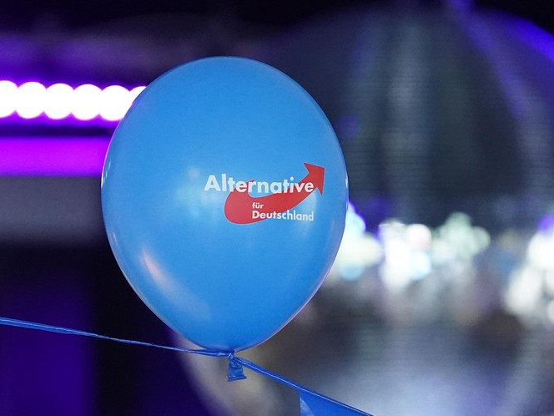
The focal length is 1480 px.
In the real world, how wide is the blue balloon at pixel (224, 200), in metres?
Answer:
0.24
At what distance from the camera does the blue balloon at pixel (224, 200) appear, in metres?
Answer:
1.44
